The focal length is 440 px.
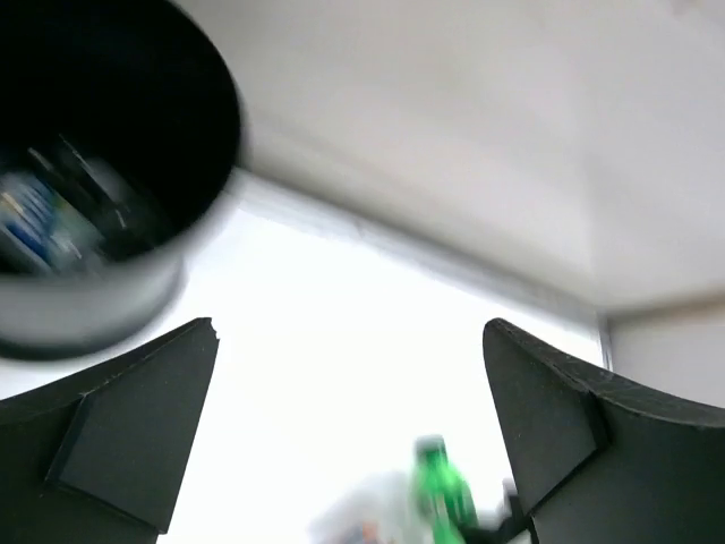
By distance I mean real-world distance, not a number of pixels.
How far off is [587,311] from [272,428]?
689 mm

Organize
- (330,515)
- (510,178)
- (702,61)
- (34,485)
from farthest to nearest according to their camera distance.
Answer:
(510,178)
(330,515)
(702,61)
(34,485)

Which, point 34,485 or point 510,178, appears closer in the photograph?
point 34,485

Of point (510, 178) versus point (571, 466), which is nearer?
point (571, 466)

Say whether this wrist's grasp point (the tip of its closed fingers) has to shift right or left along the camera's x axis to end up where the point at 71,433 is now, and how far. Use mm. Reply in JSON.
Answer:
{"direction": "left", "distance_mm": 47}

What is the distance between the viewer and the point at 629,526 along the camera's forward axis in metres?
0.071

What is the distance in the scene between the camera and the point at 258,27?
39.4cm

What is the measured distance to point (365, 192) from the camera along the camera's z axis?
61.8 centimetres

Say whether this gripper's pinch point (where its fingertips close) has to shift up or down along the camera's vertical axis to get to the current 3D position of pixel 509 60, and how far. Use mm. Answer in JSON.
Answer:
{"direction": "up", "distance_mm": 216}

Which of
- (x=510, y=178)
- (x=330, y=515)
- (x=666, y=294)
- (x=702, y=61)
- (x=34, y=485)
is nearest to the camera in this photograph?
(x=34, y=485)

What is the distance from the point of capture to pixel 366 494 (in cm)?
52.9

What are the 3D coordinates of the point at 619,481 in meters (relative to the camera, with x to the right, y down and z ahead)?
(0.040, 0.032, 0.069)

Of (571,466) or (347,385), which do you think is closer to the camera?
(571,466)

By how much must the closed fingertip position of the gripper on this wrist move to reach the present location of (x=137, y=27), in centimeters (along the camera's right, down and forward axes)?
(-15.0, -18.7, 14.9)

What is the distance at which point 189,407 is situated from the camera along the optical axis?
0.128 metres

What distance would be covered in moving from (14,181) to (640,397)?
514mm

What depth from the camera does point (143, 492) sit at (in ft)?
0.336

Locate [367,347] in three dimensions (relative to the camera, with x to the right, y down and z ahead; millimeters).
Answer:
(2, 91, 588)

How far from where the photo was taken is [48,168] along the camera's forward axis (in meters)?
0.420

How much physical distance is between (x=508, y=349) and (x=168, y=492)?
9.9 centimetres

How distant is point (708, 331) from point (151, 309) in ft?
3.032

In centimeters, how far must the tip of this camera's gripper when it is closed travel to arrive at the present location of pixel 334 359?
41.8

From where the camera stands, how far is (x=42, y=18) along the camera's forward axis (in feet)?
0.993

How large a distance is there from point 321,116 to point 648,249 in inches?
22.41

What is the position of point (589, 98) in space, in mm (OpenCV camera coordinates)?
(223, -179, 437)

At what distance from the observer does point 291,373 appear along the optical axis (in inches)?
20.55

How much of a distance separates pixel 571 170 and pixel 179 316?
49.0 centimetres
